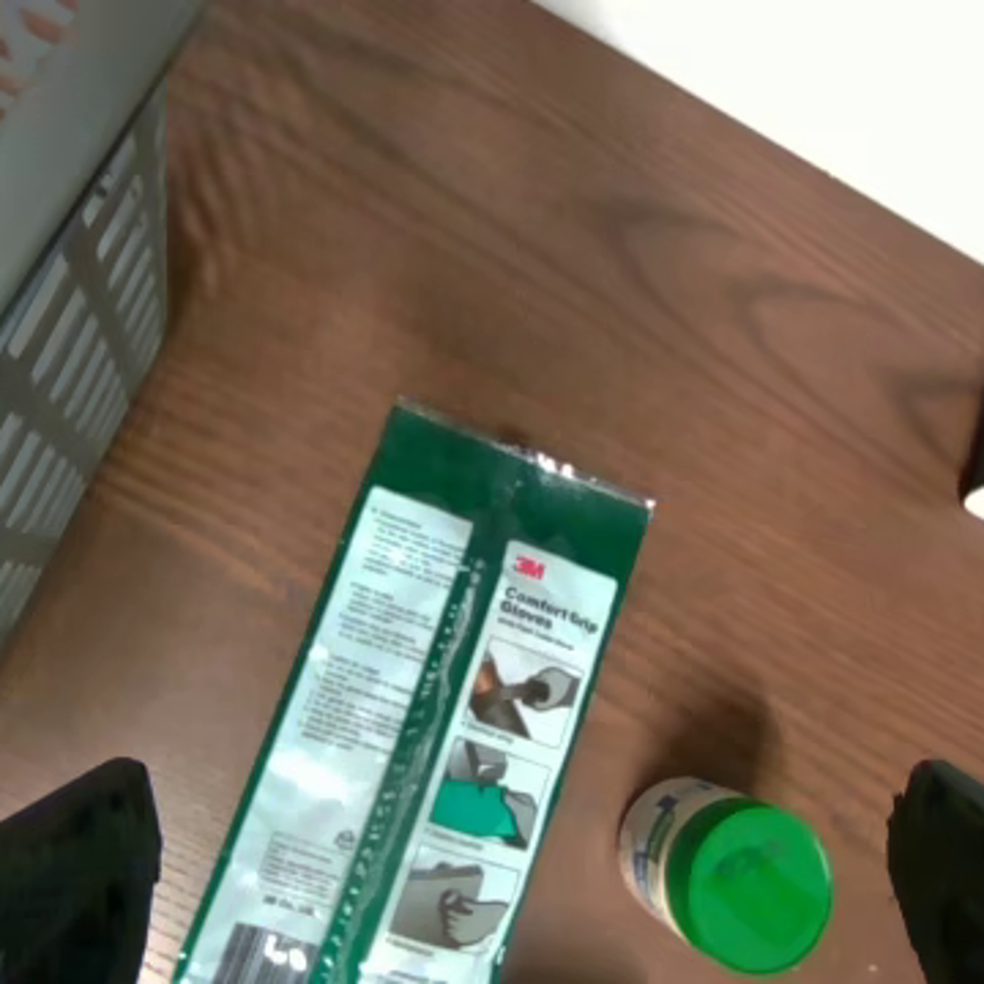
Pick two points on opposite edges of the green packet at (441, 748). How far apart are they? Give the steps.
Real span ≈ 13.5 cm
Edges: (285, 689), (559, 793)
Span in pixels = √((559 - 285)² + (793 - 689)²) = 293 px
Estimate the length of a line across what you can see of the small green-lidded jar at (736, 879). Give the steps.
Real span ≈ 9.7 cm
Edges: (625, 823), (828, 925)
Span in pixels = √((828 - 625)² + (925 - 823)²) = 227 px
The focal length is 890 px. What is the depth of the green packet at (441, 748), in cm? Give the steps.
Depth = focal length × real span / span in pixels = 890 × 13.5 / 293 = 41.0 cm
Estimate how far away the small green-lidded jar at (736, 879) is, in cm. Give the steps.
Depth = focal length × real span / span in pixels = 890 × 9.7 / 227 = 38.0 cm
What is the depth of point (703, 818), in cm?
37.0
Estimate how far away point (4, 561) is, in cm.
28.0
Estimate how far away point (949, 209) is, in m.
0.516
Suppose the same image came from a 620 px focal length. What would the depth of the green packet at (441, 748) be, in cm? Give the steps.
Depth = focal length × real span / span in pixels = 620 × 13.5 / 293 = 28.6 cm
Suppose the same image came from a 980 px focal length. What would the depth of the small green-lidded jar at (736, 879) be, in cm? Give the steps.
Depth = focal length × real span / span in pixels = 980 × 9.7 / 227 = 41.9 cm
